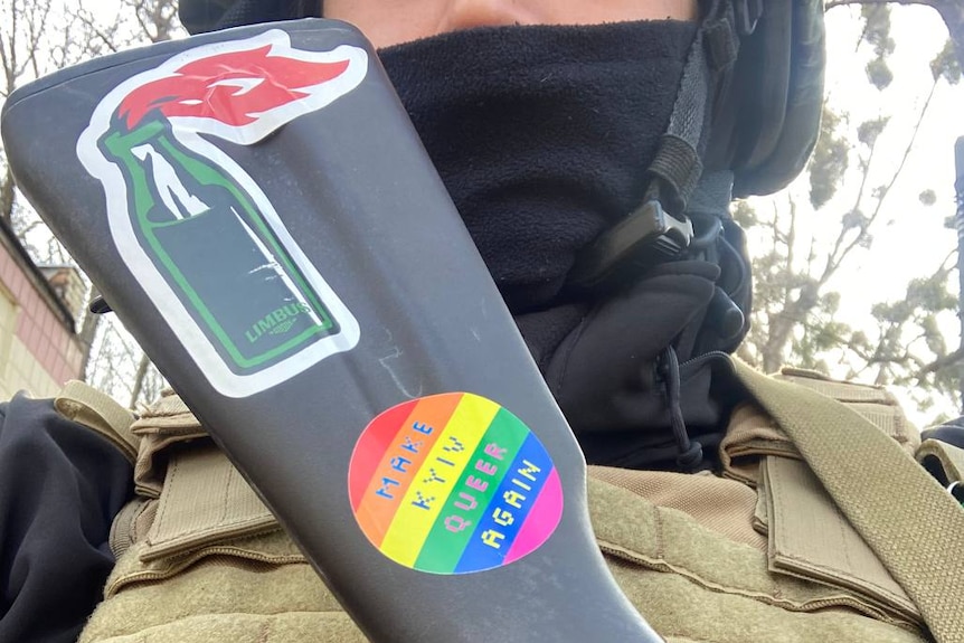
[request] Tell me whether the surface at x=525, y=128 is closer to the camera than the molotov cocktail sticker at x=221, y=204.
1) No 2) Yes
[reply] 1
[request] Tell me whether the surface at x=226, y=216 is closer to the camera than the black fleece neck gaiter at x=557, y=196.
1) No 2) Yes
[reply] 2
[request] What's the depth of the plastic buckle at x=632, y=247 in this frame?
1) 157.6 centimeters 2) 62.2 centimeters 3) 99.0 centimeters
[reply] 2
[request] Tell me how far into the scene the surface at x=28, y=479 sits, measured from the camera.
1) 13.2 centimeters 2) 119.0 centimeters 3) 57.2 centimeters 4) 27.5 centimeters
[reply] 3
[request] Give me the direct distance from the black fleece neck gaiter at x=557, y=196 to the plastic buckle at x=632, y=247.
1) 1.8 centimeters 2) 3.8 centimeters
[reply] 2
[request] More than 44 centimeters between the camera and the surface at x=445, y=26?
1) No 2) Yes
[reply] 2
